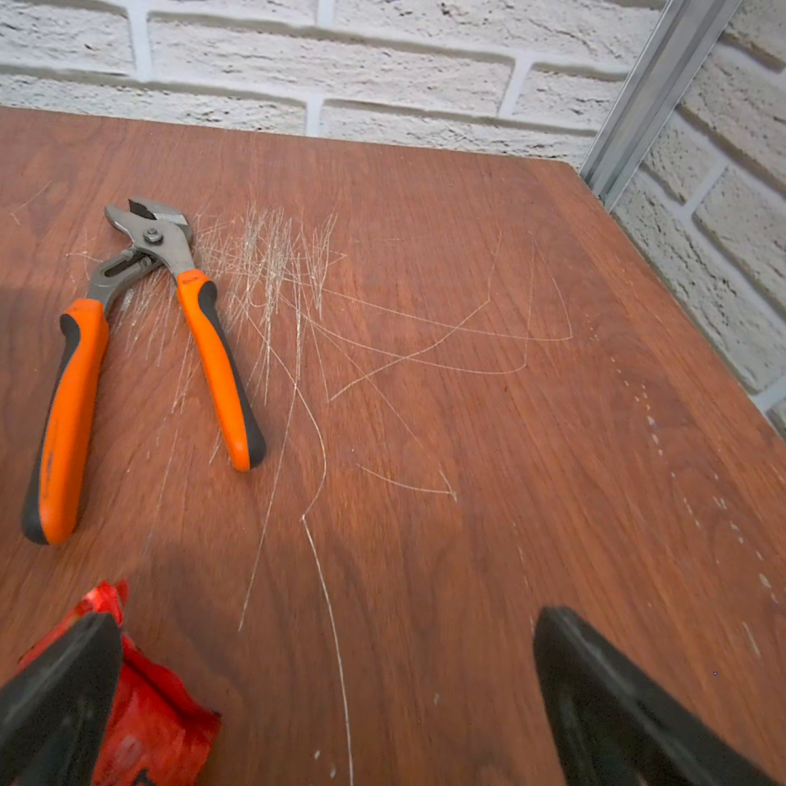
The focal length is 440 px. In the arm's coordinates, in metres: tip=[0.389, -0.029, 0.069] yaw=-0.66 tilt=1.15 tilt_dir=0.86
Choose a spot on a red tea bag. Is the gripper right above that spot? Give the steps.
Red tea bag: at (158, 714)
Where the gripper would land: (311, 682)
Gap right in the picture ≈ -0.042 m
Gap up in the picture ≈ -0.010 m
Picture right, in the arm's axes = (cos(yaw), sin(yaw)) = (cos(-0.66), sin(-0.66)) = (0.790, -0.613)
Picture up, in the arm's axes = (-sin(yaw), cos(yaw)) = (0.613, 0.790)
Move = gap right * picture right + gap up * picture up = -0.042 * (0.790, -0.613) + (-0.010) * (0.613, 0.790) = (-0.039, 0.018) m
New position = tip + move = (0.389, -0.029) + (-0.039, 0.018) = (0.350, -0.011) m
Length of the move = sqrt((-0.039)^2 + 0.018^2) = 0.043 m
Lined up (within 0.02 m)? 0.043 >= 0.02, so no
